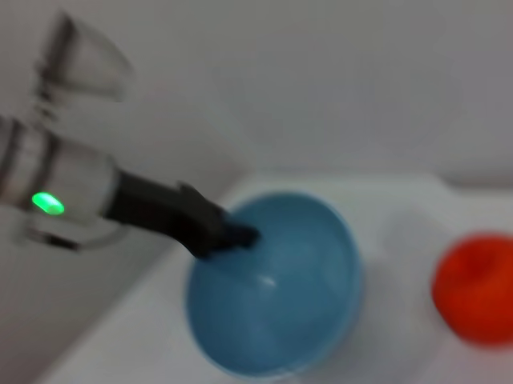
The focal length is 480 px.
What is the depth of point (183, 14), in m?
0.626
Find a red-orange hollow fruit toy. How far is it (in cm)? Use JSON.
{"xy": [473, 283], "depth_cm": 31.4}
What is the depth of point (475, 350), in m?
0.339
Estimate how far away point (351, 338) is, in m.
0.410
